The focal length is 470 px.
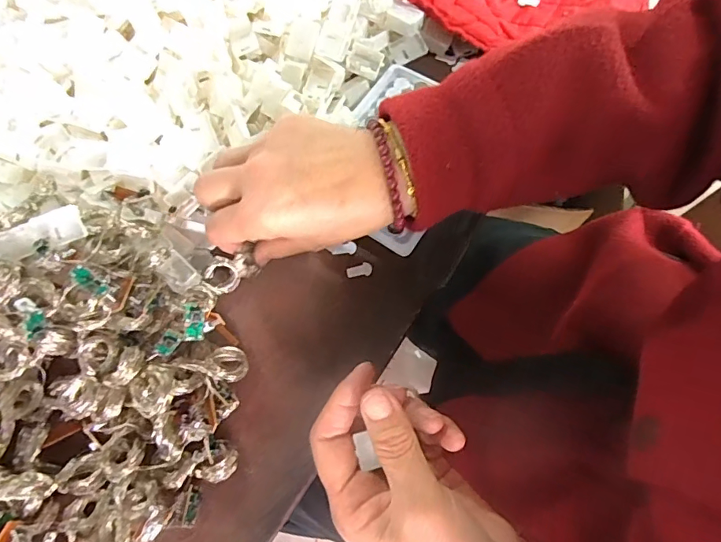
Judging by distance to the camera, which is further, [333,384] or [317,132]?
[333,384]

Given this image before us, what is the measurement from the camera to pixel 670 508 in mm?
210

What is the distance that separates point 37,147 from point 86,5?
109mm

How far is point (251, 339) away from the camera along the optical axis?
0.31 meters

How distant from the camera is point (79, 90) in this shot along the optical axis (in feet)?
1.04

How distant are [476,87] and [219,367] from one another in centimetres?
21.7

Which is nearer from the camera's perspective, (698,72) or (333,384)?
(698,72)

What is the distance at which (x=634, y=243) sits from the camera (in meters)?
0.41

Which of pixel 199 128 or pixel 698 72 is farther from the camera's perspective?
pixel 199 128

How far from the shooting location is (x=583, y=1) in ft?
1.27

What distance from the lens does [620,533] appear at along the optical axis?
309mm

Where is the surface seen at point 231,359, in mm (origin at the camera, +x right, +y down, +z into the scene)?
(-82, 57, 297)

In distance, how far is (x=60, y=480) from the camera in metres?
0.28

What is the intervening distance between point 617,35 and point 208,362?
28.7cm

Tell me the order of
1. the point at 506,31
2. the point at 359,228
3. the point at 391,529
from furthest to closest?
1. the point at 506,31
2. the point at 359,228
3. the point at 391,529

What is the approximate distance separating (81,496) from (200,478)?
7.1 centimetres

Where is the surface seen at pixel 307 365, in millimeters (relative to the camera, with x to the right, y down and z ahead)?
(-35, 62, 303)

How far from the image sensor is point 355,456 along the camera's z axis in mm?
239

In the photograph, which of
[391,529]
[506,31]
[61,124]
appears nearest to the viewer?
[391,529]

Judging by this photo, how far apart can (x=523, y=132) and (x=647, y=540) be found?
20.3cm

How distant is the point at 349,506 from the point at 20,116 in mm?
321

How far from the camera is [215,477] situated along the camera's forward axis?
0.28m

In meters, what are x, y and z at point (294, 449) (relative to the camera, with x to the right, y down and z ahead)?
(-0.041, 0.111, 0.288)
